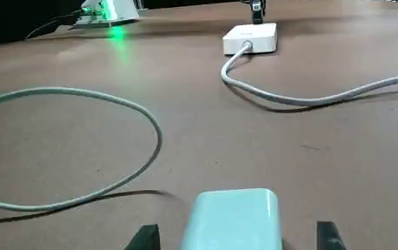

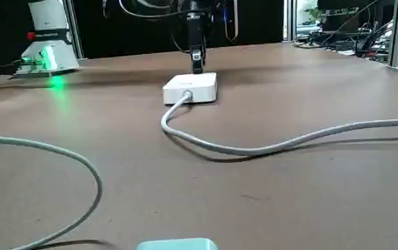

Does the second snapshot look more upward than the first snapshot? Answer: yes
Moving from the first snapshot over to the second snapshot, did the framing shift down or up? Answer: up
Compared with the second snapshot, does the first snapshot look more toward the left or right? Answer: left
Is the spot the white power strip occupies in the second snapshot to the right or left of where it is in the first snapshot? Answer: left
